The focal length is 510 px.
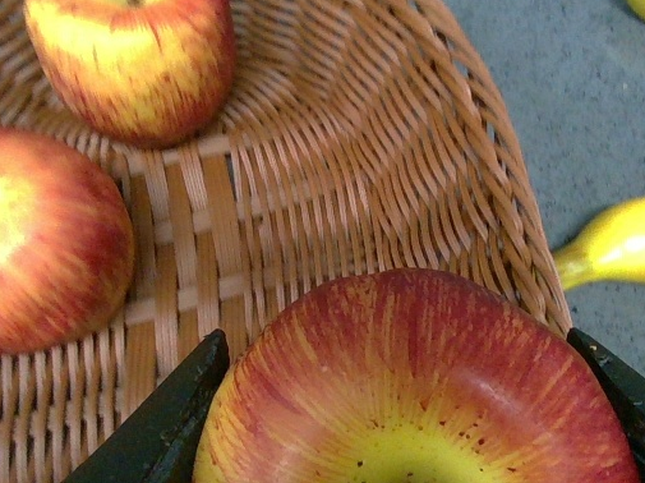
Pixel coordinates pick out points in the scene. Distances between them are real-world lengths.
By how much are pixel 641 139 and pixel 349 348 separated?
0.814 ft

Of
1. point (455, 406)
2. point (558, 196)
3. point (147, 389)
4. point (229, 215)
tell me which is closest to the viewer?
point (455, 406)

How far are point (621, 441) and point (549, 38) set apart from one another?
0.256 meters

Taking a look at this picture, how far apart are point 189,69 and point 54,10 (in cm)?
4.3

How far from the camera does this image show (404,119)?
192mm

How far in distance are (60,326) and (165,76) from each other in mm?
83

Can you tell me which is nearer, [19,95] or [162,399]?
[162,399]

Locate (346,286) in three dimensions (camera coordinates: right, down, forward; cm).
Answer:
(0.4, 0.7, 7.8)

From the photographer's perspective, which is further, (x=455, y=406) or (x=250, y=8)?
(x=250, y=8)

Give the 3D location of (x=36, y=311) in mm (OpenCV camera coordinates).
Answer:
(-78, 19, 141)

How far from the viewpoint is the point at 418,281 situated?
0.076 m

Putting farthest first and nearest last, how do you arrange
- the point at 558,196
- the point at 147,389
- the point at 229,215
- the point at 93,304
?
the point at 558,196 → the point at 229,215 → the point at 147,389 → the point at 93,304

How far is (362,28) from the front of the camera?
0.197 metres

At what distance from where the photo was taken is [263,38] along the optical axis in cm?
22.3

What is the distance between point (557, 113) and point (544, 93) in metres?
0.012

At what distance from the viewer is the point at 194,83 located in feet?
0.568

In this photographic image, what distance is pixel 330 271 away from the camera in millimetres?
199

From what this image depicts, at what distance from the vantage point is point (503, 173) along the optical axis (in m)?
0.158

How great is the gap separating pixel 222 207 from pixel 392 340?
14.7 centimetres

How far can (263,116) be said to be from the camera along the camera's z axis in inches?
8.74

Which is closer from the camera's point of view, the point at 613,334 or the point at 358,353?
the point at 358,353

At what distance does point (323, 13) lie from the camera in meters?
0.204

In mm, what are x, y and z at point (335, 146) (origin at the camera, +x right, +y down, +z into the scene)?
(6, -41, 219)
